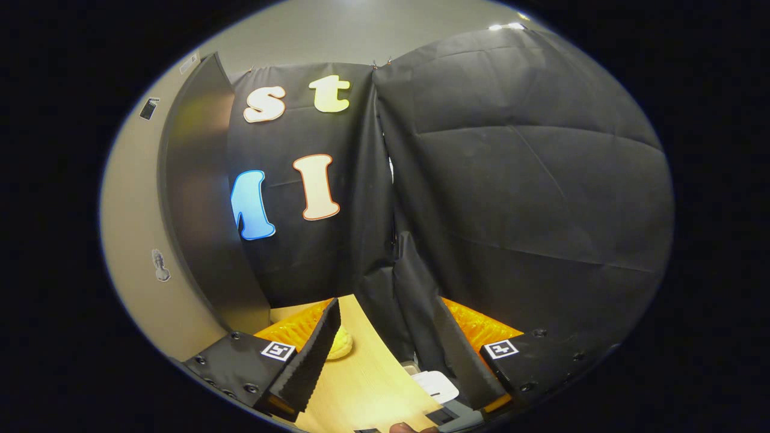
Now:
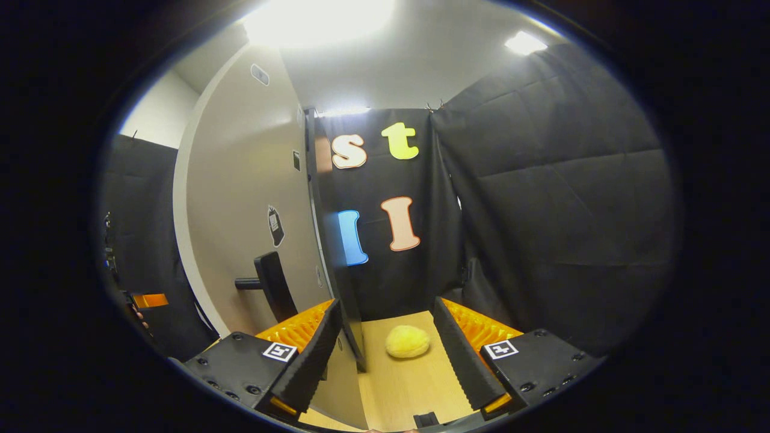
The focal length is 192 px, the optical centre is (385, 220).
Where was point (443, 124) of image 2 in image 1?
[384, 79]
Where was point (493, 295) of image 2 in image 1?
[429, 278]
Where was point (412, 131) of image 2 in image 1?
[347, 84]
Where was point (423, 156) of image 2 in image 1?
[354, 110]
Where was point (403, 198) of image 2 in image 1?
[321, 156]
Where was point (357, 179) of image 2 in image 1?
[268, 134]
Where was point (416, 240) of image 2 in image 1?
[335, 208]
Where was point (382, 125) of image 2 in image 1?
[313, 78]
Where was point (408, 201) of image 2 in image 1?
[326, 159]
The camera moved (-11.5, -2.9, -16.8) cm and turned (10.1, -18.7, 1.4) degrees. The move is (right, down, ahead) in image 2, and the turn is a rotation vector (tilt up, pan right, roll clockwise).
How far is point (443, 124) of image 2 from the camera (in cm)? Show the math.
Match in image 1: (384, 79)
Lens distortion: too large to triangulate
Depth ≈ 100.4 cm
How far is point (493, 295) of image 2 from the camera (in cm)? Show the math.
Match in image 1: (429, 278)
Lens distortion: too large to triangulate
Depth ≈ 80.1 cm
